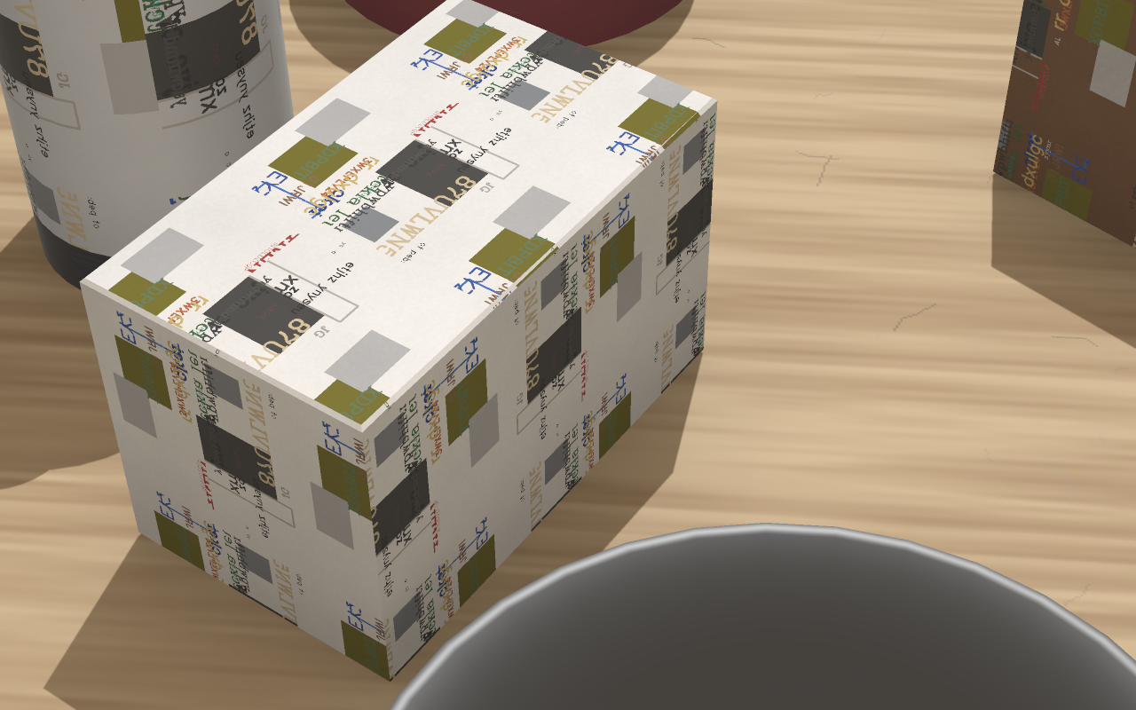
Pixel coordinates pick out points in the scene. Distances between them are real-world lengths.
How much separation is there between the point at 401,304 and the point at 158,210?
11.2 cm

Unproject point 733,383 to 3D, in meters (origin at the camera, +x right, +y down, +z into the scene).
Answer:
(0.038, 0.007, 0.463)

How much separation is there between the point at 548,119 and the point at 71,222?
127 millimetres

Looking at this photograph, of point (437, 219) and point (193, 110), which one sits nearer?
point (437, 219)

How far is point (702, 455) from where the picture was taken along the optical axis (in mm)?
447

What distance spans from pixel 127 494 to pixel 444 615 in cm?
8.0

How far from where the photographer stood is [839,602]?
39.7cm

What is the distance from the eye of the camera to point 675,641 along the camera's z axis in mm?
394

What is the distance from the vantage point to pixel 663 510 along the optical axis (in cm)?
43.5

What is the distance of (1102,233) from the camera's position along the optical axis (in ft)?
1.640

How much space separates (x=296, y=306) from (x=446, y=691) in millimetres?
77

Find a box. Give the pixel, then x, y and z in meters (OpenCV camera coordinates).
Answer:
(408, 323), at (-0.029, -0.006, 0.370)

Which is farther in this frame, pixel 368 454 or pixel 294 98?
pixel 294 98

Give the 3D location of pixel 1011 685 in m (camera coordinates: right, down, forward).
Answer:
(0.085, 0.063, 0.384)

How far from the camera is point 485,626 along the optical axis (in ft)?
1.265

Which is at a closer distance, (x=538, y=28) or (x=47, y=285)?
(x=538, y=28)

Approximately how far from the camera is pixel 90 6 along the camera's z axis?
42.3cm

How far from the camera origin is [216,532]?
1.340ft
